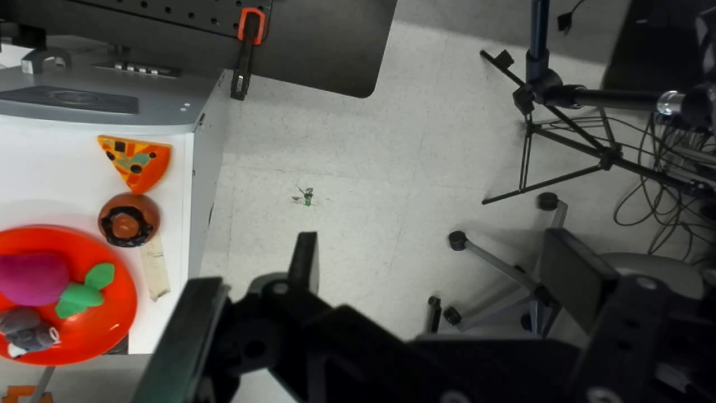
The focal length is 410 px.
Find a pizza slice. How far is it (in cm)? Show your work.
Location: (137, 157)
Edge pixels: (128, 186), (135, 140)
Size in the image = sqrt((135 - 128)^2 + (186 - 140)^2) = 47 px
Actual size ≈ 5.0 cm
Depth = focal length * actual size / size in the image = 410 * 5.0 / 47 = 43.6 cm
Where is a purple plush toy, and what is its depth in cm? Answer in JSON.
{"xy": [33, 272], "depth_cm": 41.8}
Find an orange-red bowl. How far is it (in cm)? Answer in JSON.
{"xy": [95, 329], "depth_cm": 49.2}
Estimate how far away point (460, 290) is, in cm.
160.2
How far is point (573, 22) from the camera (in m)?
1.27
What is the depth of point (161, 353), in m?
0.09
